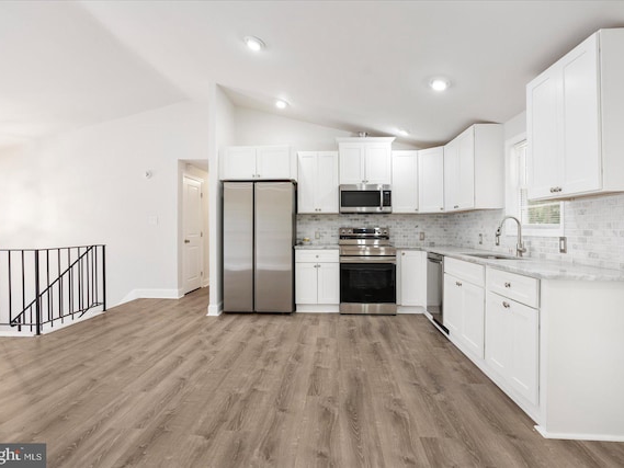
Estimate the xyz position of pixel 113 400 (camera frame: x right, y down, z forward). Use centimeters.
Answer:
(-137, 115, 217)

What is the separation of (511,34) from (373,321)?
323 centimetres

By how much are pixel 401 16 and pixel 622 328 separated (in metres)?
2.47

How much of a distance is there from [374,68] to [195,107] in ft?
11.4

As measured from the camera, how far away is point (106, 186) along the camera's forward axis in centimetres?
546

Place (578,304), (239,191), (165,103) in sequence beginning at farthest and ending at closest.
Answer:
1. (165,103)
2. (239,191)
3. (578,304)

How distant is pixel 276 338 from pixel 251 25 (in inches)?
123

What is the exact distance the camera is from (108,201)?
545 cm

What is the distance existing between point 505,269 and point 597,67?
1309 mm

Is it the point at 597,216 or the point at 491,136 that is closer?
the point at 597,216

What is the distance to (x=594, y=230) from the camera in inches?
84.1

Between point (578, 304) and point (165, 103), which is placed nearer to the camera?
point (578, 304)

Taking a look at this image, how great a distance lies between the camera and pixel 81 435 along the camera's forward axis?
1.79m

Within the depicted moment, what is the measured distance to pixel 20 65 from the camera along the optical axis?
147 inches

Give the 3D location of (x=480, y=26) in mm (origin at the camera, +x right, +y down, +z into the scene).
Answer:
(1194, -1462, 2125)

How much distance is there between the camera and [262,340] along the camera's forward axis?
3.35 meters

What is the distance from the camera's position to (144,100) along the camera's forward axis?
4990 mm

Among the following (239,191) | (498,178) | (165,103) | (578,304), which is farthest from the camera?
(165,103)

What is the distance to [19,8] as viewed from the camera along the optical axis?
3.00m

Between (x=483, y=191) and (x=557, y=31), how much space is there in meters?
1.74

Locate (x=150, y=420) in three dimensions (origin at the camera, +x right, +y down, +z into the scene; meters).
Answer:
(-1.00, 1.15, 1.93)

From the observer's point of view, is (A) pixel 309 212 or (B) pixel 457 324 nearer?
(B) pixel 457 324

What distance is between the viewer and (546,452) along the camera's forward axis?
159 cm
